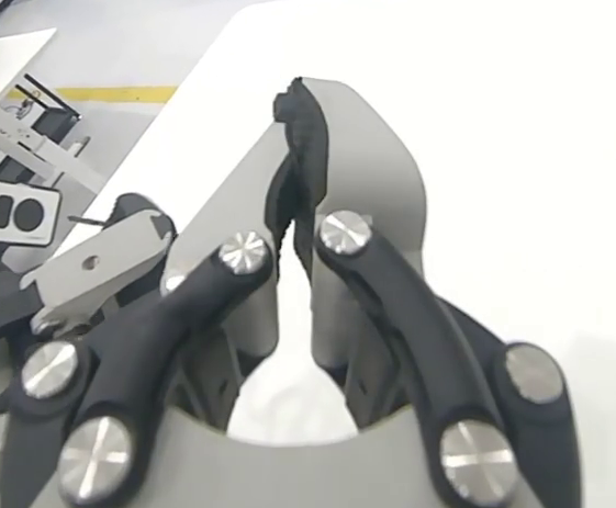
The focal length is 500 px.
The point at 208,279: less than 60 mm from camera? No
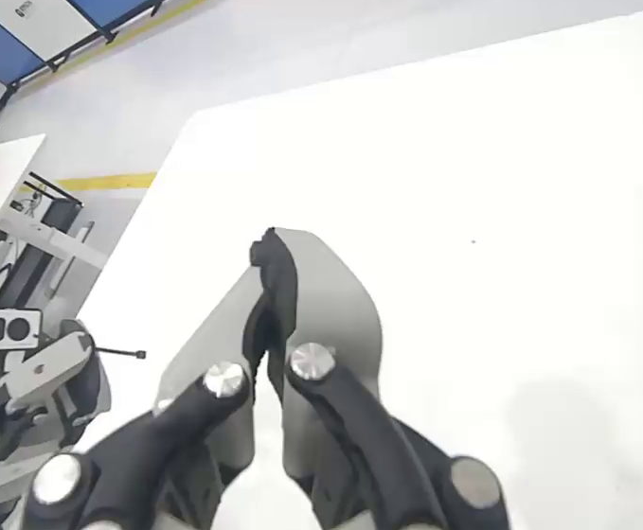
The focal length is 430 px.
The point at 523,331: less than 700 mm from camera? Yes
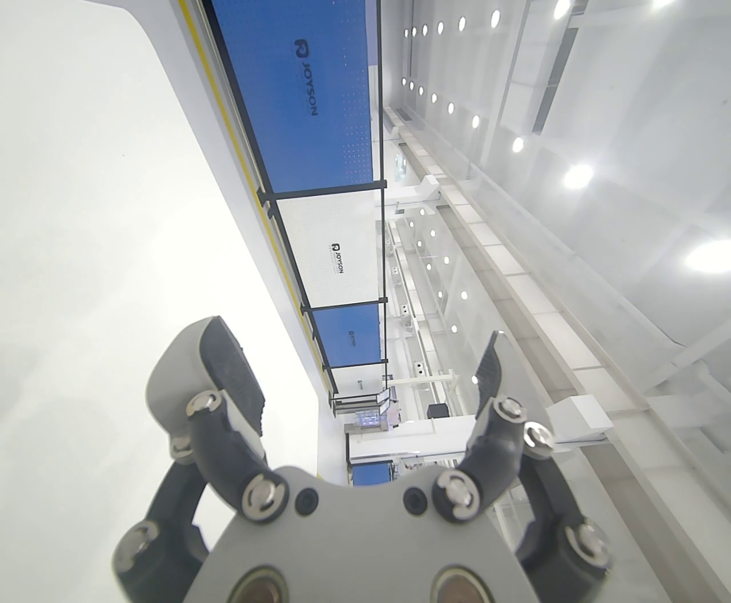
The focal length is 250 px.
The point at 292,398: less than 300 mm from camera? No
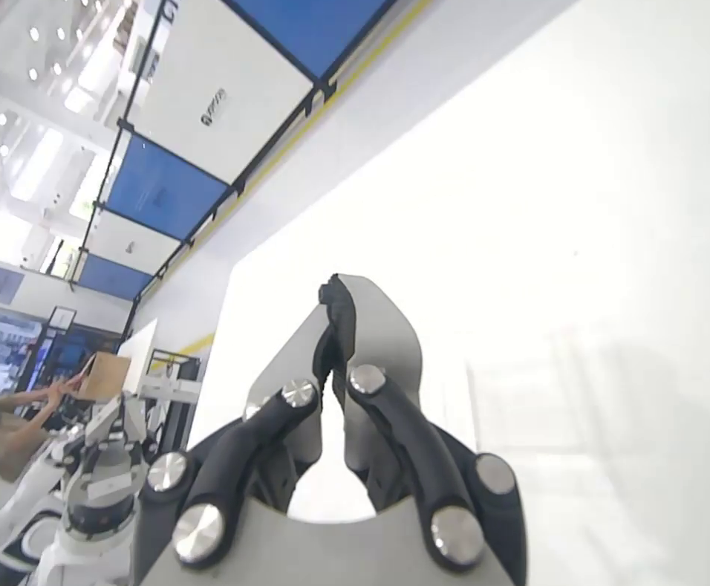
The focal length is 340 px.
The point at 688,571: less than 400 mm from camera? Yes
